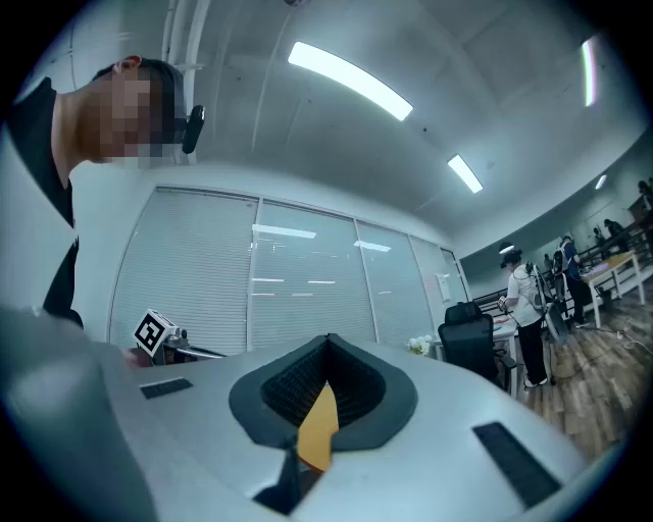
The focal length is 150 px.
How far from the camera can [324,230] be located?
158.0 cm

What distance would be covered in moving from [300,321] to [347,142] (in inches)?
97.52

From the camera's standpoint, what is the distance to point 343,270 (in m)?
1.48

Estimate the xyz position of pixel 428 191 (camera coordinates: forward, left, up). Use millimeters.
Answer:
(2932, -2262, 1561)

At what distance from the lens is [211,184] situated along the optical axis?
120.6 centimetres

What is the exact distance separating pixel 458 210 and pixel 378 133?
9.619ft

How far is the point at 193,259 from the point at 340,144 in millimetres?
2385

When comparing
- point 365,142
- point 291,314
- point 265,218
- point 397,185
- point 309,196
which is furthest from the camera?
point 397,185

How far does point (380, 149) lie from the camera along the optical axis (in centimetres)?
210.3

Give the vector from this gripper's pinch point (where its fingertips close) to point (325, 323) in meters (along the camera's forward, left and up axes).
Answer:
(1.086, 0.005, -0.461)

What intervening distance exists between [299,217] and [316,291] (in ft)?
2.47

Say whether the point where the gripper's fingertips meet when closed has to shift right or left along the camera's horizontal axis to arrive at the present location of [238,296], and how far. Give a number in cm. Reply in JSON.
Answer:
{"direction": "left", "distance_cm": 62.4}

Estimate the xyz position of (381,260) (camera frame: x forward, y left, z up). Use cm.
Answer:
(178.1, -64.1, -0.1)

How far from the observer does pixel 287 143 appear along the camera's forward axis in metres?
1.85

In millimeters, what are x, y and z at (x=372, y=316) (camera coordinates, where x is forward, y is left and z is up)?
(1413, -442, -547)

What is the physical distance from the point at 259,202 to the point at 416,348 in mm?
1684

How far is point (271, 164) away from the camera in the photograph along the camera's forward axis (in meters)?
1.63

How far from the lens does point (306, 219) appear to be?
1533 mm

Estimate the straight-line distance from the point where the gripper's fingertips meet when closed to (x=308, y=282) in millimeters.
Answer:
1183

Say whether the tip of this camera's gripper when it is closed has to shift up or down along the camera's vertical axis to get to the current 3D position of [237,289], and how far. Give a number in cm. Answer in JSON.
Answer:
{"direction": "down", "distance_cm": 15.3}

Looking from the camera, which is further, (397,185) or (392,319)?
(397,185)

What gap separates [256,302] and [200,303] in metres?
0.39

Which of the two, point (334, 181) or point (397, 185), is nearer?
point (334, 181)

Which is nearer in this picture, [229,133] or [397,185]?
[229,133]

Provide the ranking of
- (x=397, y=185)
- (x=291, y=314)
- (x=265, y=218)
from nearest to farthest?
1. (x=291, y=314)
2. (x=265, y=218)
3. (x=397, y=185)

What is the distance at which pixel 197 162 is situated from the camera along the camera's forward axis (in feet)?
3.93

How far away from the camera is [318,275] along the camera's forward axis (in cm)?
134.1
